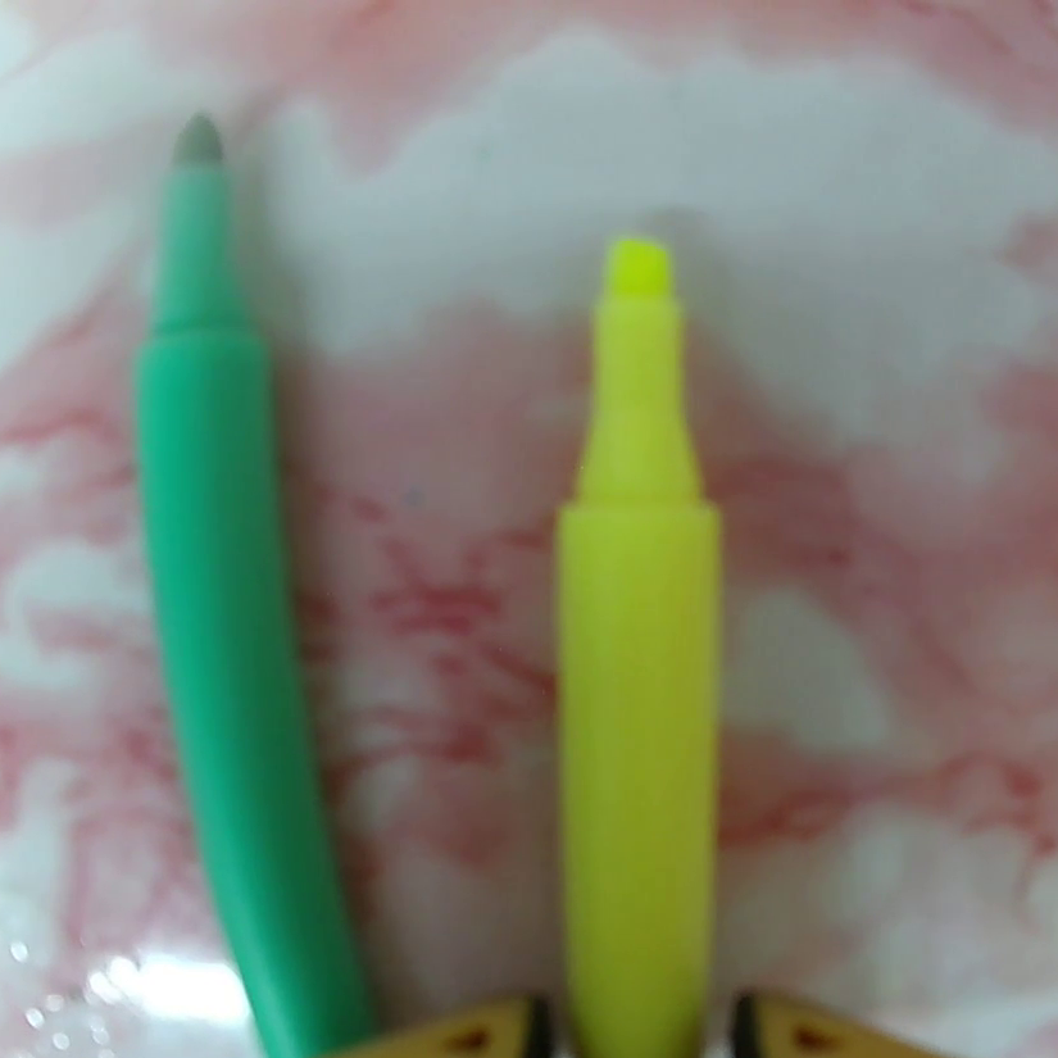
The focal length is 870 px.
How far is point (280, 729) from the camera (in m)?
0.078
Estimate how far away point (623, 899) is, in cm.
7.9
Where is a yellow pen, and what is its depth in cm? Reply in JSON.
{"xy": [639, 717], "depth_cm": 7.6}
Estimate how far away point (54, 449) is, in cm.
8.1
